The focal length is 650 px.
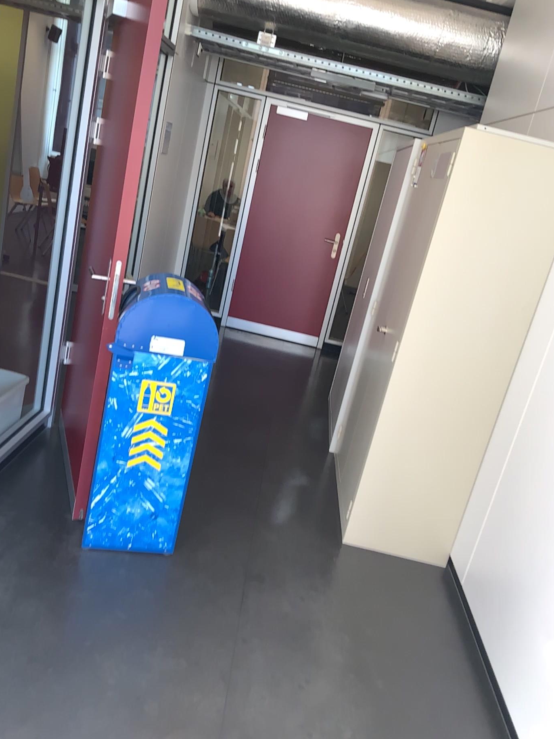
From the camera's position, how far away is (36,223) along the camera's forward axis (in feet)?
10.2

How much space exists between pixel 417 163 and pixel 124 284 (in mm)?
1613

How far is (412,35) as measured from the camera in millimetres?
4316

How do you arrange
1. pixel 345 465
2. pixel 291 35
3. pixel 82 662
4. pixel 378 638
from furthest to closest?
1. pixel 291 35
2. pixel 345 465
3. pixel 378 638
4. pixel 82 662

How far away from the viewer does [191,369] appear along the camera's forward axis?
7.95 ft

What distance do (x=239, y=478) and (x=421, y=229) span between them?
5.17 ft

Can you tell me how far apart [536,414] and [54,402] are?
2.37m

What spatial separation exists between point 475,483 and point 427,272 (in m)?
0.98

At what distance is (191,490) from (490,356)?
1.56 metres

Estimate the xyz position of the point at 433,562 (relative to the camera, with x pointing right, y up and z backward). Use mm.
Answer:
(737, -912, -3065)

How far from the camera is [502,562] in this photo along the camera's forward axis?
7.98ft

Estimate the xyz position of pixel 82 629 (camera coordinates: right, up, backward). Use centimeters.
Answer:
(-65, -87, -218)

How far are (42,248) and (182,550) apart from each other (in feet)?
5.28

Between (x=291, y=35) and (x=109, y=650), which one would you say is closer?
(x=109, y=650)

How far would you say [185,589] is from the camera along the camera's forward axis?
97.7 inches

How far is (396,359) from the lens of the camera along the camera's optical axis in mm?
2828

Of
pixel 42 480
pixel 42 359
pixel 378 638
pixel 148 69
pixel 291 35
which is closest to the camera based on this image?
pixel 148 69

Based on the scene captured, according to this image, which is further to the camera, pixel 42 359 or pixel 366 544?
pixel 42 359

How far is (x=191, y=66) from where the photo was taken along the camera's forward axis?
4867 mm

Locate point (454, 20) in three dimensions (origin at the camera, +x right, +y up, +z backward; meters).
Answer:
(1.19, 2.35, -4.34)

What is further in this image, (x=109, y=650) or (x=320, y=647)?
(x=320, y=647)

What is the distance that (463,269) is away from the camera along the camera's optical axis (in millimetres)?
2682

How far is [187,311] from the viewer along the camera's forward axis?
7.76 feet
